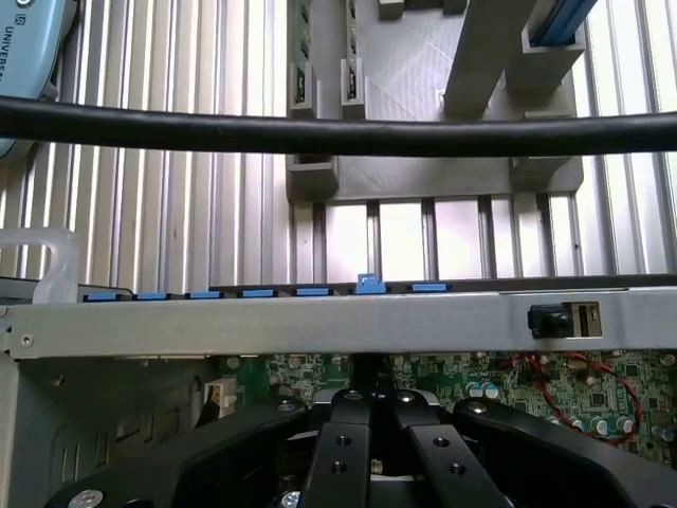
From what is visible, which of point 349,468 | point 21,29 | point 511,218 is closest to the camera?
point 349,468

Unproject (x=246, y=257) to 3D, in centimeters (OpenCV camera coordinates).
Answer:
(-6.6, -0.1, 30.5)

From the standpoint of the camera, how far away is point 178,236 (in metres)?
0.312

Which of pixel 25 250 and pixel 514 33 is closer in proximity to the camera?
pixel 514 33

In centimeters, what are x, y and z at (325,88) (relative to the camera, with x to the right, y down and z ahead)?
(-0.9, -12.8, 31.1)

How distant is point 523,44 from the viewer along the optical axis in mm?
261

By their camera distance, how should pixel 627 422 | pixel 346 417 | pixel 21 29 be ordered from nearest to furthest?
pixel 346 417 < pixel 627 422 < pixel 21 29

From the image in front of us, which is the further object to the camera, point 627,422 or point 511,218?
point 511,218

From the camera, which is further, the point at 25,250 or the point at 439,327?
the point at 25,250

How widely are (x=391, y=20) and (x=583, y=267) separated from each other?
0.230 metres

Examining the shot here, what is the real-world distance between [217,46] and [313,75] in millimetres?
94

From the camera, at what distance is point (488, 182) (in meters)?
0.294

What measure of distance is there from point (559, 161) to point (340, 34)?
186 mm

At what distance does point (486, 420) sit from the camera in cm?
10.3

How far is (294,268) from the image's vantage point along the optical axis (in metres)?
0.301

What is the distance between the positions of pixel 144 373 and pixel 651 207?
0.335 meters

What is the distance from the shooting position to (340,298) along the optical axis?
0.123 metres

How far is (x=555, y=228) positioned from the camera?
288 mm

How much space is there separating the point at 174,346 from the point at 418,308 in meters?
0.075

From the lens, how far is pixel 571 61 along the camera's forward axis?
0.879ft

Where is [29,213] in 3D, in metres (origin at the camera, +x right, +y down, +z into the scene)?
(-0.245, -0.036, 0.327)

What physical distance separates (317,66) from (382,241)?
143 mm

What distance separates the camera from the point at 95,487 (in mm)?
74
